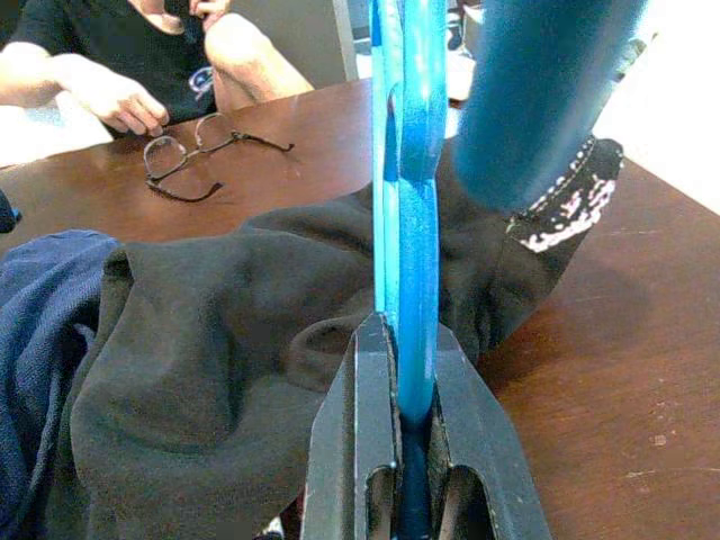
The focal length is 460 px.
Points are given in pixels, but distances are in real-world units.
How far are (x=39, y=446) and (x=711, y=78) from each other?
0.588m

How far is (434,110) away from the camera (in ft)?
0.202

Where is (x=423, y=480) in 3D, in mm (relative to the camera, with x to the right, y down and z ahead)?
(10, 35, 73)

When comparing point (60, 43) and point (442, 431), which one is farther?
point (60, 43)

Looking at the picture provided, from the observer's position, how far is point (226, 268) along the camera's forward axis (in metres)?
0.208

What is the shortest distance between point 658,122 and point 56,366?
57.3 cm

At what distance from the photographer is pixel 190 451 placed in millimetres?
172

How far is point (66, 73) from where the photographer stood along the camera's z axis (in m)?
0.653

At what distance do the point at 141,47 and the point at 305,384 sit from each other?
91.2cm

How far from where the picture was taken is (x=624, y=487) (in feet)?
0.665

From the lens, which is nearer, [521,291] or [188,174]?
[521,291]

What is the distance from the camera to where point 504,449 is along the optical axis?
0.068m

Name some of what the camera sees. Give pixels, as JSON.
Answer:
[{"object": "hanger", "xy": [405, 215]}]

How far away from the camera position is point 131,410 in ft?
0.565

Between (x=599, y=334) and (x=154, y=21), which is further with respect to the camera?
(x=154, y=21)

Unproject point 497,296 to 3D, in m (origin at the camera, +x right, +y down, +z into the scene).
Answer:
(0.067, 0.015, 0.222)

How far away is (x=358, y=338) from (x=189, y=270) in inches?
5.61

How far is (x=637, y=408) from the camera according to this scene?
0.749 ft
